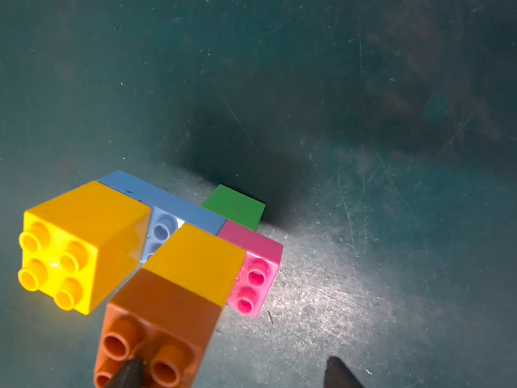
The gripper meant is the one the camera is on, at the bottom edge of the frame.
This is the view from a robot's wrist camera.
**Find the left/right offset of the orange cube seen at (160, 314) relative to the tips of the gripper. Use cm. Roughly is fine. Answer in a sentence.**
The side offset from the fingertips to the orange cube seen at (160, 314) works out to 2 centimetres left.

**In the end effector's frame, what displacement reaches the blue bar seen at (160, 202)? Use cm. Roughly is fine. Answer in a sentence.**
In the gripper frame, the offset from the fingertips to the blue bar seen at (160, 202) is 3 centimetres left, 2 centimetres up and 8 centimetres forward.

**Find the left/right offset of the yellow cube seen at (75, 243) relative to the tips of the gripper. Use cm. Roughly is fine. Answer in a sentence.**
The side offset from the fingertips to the yellow cube seen at (75, 243) works out to 6 centimetres left.

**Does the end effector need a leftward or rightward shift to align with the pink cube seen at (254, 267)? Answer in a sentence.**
Relative to the end effector, the pink cube seen at (254, 267) falls on the right.

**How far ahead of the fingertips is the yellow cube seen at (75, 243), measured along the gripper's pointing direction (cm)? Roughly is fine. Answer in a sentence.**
The approach depth from the fingertips to the yellow cube seen at (75, 243) is about 4 centimetres.

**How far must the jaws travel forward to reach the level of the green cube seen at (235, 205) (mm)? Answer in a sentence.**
Measured along the approach axis, the fingertips are short of the green cube seen at (235, 205) by 98 millimetres.

